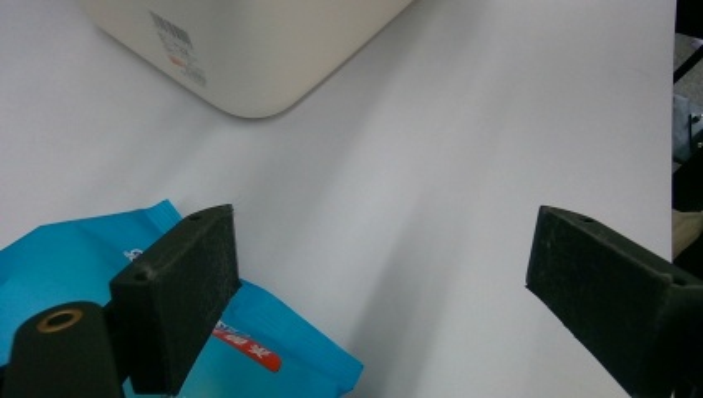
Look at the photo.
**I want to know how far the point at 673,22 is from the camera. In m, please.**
Its depth is about 0.309 meters.

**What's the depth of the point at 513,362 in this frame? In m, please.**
0.168 meters or so.

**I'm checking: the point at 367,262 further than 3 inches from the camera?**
yes

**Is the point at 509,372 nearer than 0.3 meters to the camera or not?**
yes

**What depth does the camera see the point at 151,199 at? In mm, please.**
The depth is 187 millimeters.

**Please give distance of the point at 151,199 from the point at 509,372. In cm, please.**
Around 19.6 centimeters.

